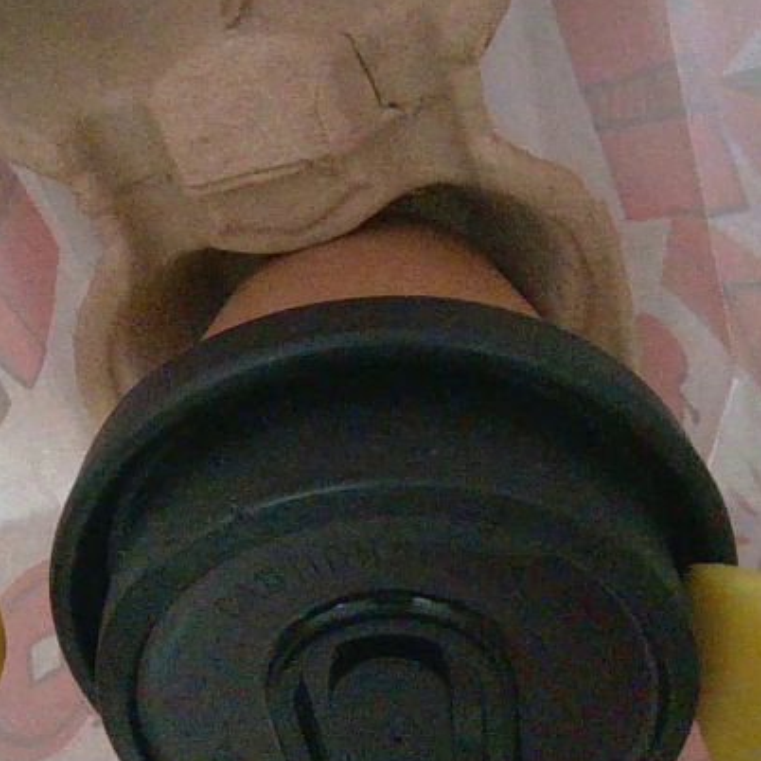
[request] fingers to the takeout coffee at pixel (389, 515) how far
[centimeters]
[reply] 2.2 cm.
